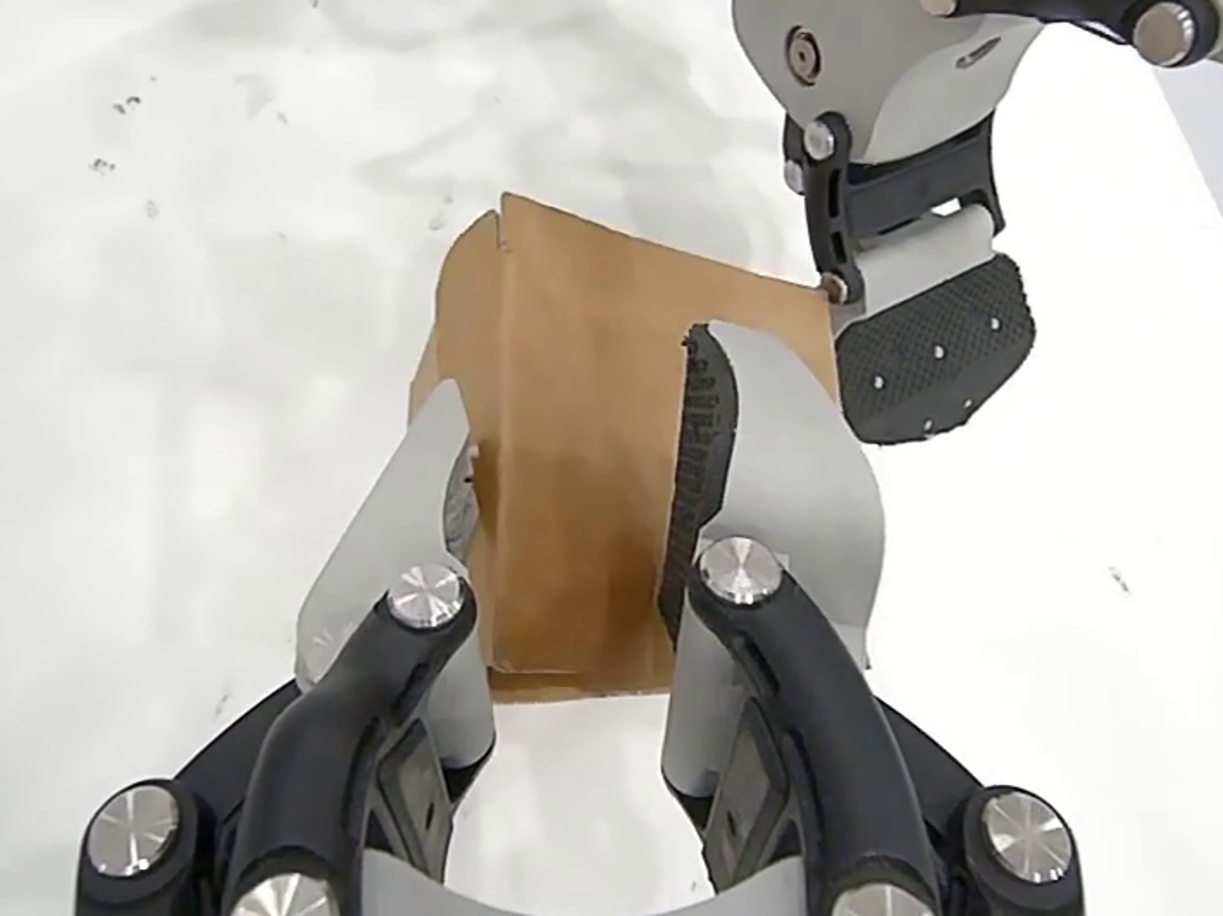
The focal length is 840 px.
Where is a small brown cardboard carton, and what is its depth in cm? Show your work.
Pixel: (558, 319)
Endpoints: (522, 700), (664, 246)
Span in pixels = √((664 − 522)² + (700 − 246)²) = 476 px
Physical span ≈ 7.6 cm
Depth = focal length × physical span / span in pixels = 840 × 7.6 / 476 = 13.4 cm
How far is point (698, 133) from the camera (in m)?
0.30
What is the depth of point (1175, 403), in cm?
32.8
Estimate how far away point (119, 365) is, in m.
0.21
